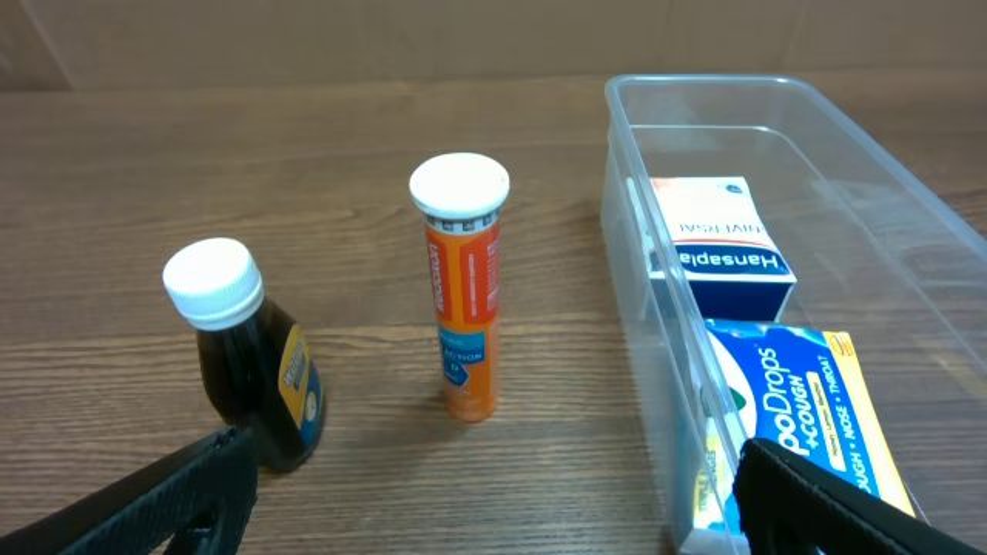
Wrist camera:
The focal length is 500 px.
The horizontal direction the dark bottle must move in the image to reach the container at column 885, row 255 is right.
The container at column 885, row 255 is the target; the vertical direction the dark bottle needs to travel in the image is up.
